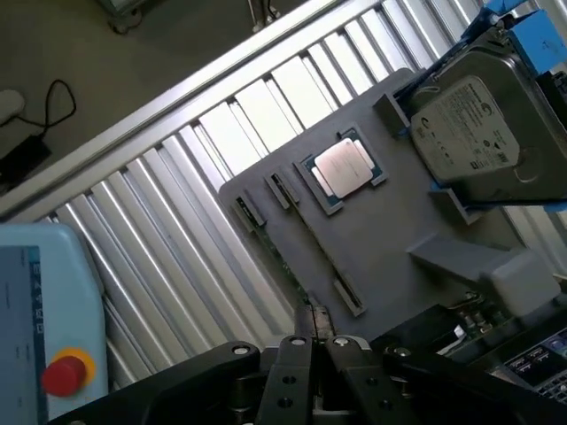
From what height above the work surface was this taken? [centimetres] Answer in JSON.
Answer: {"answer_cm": 32.7}
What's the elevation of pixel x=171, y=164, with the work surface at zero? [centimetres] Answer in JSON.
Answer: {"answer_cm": 0.0}
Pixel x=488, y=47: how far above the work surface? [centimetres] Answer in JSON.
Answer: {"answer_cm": 14.5}
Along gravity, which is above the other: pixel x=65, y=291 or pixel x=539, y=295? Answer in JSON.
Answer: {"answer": "pixel x=539, y=295"}
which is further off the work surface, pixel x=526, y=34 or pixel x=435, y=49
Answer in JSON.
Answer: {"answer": "pixel x=526, y=34"}
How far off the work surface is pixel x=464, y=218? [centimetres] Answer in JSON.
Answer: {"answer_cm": 4.6}
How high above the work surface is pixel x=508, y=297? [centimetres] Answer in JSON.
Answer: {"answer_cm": 14.6}
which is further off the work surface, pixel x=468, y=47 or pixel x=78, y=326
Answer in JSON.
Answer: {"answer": "pixel x=468, y=47"}
